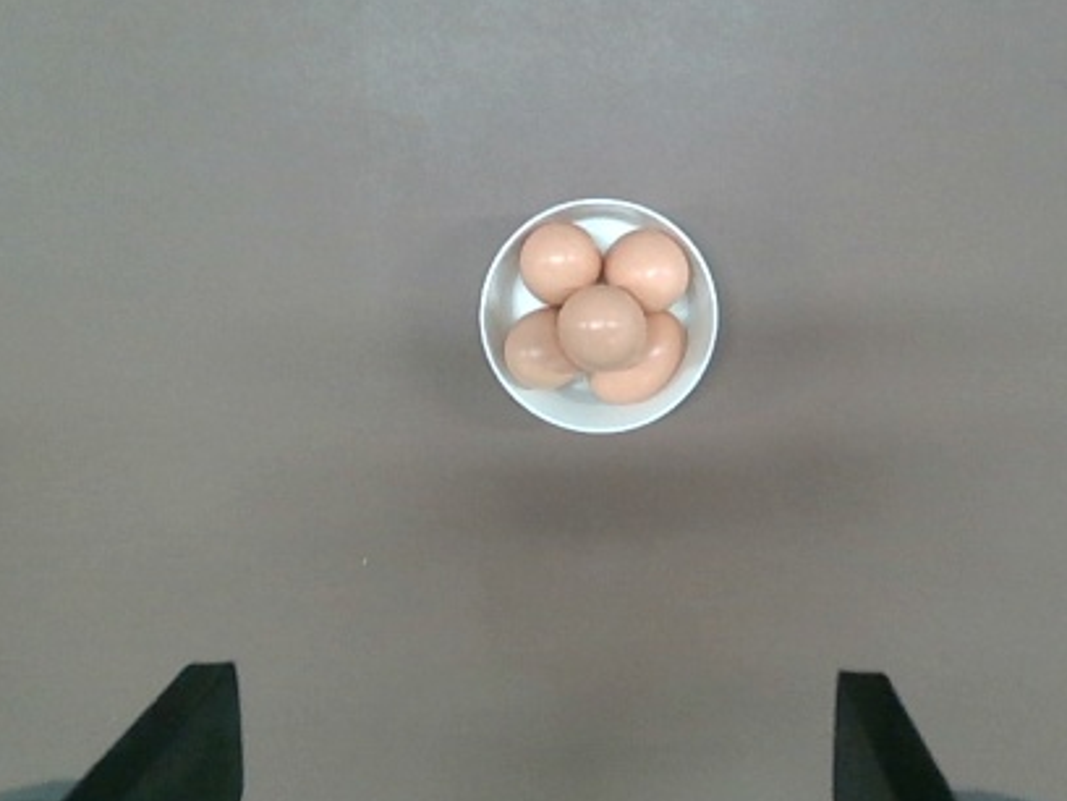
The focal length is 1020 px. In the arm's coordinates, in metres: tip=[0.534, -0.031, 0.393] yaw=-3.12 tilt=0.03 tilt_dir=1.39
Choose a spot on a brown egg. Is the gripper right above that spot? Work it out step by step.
Brown egg: pixel (602, 325)
Where the gripper would land: (588, 347)
Offset right in the picture ≈ 0.007 m
Offset up in the picture ≈ 0.010 m
Picture right, in the arm's axes = (cos(yaw), sin(yaw)) = (cos(-3.12), sin(-3.12)) = (-1.000, -0.022)
Picture up, in the arm's axes = (-sin(yaw), cos(yaw)) = (0.022, -1.000)
Move = offset right × picture right + offset up × picture up = 0.007 × (-1.000, -0.022) + 0.010 × (0.022, -1.000) = (-0.007, -0.010) m
New position = tip + move = (0.534, -0.031) + (-0.007, -0.010) = (0.527, -0.041) m
Distance to move = √((-0.007)² + (-0.010)²) = 0.012 m
Lined up (within 0.02 m)? 0.012 < 0.02, so yes
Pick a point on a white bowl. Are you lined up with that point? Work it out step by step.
White bowl: pixel (574, 409)
Where the gripper would land: (588, 347)
Offset right in the picture ≈ -0.009 m
Offset up in the picture ≈ -0.038 m
Picture right, in the arm's axes = (cos(yaw), sin(yaw)) = (cos(-3.12), sin(-3.12)) = (-1.000, -0.022)
Picture up, in the arm's axes = (-sin(yaw), cos(yaw)) = (0.022, -1.000)
Move = offset right × picture right + offset up × picture up = -0.009 × (-1.000, -0.022) + (-0.038) × (0.022, -1.000) = (0.008, 0.038) m
New position = tip + move = (0.534, -0.031) + (0.008, 0.038) = (0.542, 0.007) m
Distance to move = √(0.008² + 0.038²) = 0.039 m
Lined up (within 0.02 m)? 0.039 ≥ 0.02, so no
